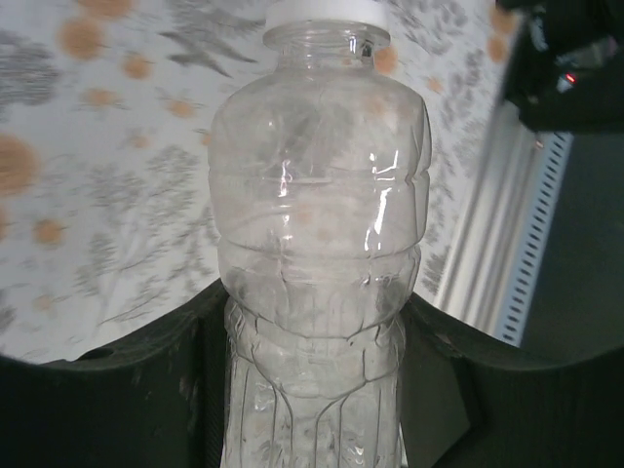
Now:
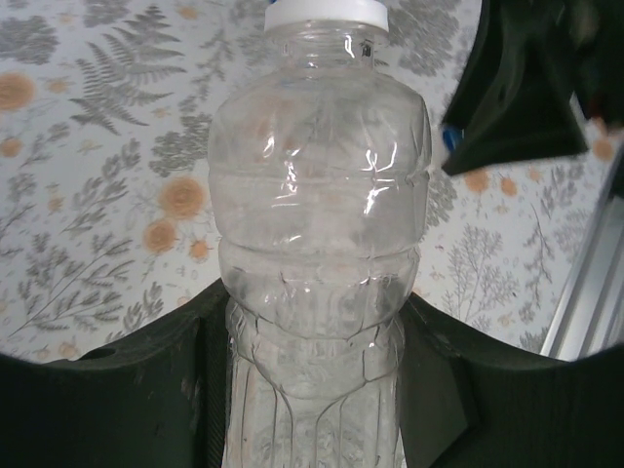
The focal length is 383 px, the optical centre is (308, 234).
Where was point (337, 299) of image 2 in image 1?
moved
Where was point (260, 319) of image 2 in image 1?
moved
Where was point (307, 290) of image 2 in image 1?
moved
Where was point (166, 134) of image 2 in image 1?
out of view
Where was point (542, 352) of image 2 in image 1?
[445, 270]
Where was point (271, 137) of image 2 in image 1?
moved
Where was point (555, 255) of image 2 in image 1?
[455, 171]
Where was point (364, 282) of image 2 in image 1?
moved
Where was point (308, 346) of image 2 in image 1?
moved
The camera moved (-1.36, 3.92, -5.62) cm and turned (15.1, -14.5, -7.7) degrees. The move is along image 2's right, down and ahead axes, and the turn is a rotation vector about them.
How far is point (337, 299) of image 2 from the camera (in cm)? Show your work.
Same point in image 1: it moved, so can't triangulate
Estimated depth ≈ 9.7 cm
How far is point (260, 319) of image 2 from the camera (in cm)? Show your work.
Same point in image 1: it moved, so can't triangulate
Estimated depth ≈ 10.1 cm
